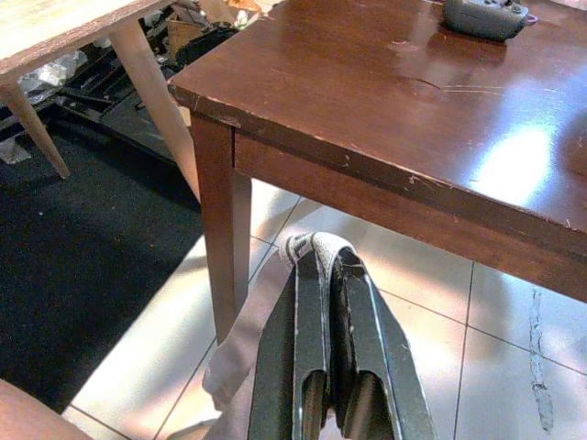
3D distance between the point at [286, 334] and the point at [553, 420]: 108.7 centimetres.
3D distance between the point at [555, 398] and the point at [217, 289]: 88.5 centimetres.
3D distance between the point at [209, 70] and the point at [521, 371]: 102.9 centimetres.
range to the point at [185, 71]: 34.4 centimetres.
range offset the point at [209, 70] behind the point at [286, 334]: 27.5 centimetres.
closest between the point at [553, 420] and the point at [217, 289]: The point at [217, 289].
